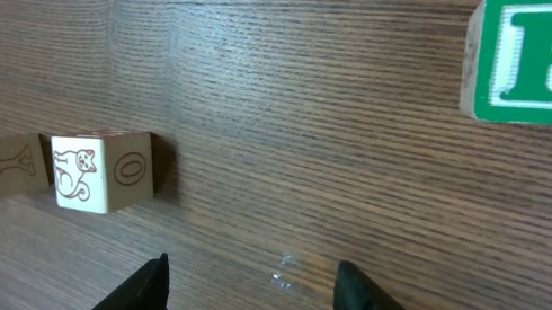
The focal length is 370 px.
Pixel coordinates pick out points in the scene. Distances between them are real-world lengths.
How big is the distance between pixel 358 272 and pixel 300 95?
0.234ft

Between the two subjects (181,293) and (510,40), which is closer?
(510,40)

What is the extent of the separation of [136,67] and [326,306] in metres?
0.130

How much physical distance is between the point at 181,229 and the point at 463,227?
11.3 centimetres

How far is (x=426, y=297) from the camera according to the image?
132mm

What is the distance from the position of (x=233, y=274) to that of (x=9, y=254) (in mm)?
160

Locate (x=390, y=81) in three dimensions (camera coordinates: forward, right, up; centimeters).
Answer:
(12.5, 3.8, 2.5)

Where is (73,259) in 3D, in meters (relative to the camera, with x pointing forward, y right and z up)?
(0.196, -0.112, -0.058)

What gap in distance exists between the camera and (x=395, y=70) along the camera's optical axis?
124 mm

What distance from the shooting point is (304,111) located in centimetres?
13.7

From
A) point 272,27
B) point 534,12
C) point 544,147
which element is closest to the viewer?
point 534,12

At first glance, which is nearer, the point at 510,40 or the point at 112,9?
the point at 510,40

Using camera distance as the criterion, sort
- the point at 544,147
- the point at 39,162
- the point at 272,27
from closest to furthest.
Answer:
the point at 544,147
the point at 272,27
the point at 39,162

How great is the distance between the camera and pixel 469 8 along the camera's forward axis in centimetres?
11.4

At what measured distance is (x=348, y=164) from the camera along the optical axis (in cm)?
13.4

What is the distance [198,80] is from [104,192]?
0.193 ft

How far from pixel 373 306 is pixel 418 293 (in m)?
0.073

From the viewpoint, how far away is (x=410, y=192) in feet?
0.421

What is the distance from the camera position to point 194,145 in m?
0.157

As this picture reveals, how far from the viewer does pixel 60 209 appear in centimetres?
19.4

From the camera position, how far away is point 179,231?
166 millimetres

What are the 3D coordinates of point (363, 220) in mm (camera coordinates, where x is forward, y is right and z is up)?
(136, 31, -24)
